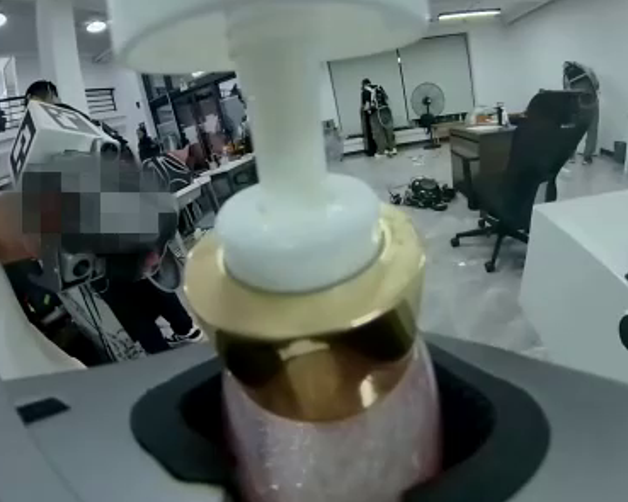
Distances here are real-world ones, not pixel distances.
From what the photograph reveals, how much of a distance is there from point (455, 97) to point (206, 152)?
6.545 metres

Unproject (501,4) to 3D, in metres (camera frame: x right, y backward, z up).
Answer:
(3.411, -2.666, 4.401)

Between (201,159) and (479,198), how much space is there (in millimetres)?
7036

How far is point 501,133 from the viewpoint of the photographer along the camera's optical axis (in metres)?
1.598

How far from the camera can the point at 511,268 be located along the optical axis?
137.3cm

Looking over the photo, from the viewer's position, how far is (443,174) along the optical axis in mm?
3171

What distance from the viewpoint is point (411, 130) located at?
514.0 centimetres

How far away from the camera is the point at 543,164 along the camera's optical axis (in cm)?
95.3

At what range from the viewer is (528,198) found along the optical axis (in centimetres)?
108.3

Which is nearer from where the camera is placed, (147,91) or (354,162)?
(354,162)

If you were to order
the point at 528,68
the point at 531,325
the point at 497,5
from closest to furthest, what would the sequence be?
the point at 531,325 → the point at 497,5 → the point at 528,68

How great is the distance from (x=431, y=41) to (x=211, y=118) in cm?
585.8

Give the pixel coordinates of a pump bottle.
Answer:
(332,448)

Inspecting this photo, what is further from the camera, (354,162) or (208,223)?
(354,162)

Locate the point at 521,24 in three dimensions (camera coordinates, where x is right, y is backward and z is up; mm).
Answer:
(4195, -2994, 4436)

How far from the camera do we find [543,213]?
0.820 metres

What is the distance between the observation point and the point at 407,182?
3.197 metres

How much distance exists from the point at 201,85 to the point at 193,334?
696.3 centimetres
